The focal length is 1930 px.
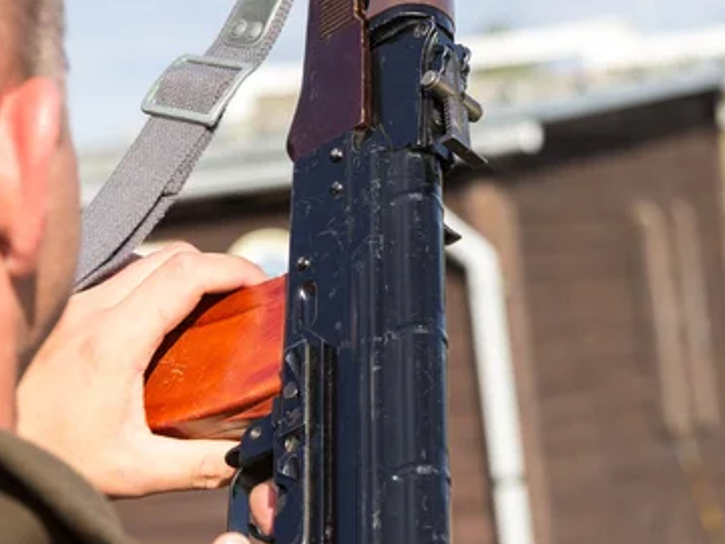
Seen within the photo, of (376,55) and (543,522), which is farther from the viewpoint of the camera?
(543,522)

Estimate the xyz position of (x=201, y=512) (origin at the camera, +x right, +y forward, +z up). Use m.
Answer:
(-0.96, 11.51, -1.44)

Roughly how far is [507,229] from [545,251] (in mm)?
1107

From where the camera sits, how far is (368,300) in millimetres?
1858

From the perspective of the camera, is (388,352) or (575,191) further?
(575,191)

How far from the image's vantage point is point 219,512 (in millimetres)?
11558

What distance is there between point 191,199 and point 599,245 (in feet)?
11.9

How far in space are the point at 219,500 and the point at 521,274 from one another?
2363 mm

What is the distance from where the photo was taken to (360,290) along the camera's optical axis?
188 centimetres

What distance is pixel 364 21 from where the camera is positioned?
81.8 inches

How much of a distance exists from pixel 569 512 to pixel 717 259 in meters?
4.26

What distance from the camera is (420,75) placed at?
6.44 ft

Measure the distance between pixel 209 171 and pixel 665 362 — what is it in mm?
4885

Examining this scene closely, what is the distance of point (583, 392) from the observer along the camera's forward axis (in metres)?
13.0

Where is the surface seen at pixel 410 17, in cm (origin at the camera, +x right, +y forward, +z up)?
(5, 202, 27)

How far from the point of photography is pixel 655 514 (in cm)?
1414

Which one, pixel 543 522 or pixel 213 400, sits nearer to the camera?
pixel 213 400

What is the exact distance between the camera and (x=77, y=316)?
190 cm

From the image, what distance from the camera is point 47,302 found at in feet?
4.67

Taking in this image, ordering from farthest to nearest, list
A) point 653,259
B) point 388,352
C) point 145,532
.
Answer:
point 653,259 → point 145,532 → point 388,352

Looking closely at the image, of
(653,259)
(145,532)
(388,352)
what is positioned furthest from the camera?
(653,259)

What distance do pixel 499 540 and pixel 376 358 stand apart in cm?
954

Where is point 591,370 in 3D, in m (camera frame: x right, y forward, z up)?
(1.57, 13.22, -0.68)
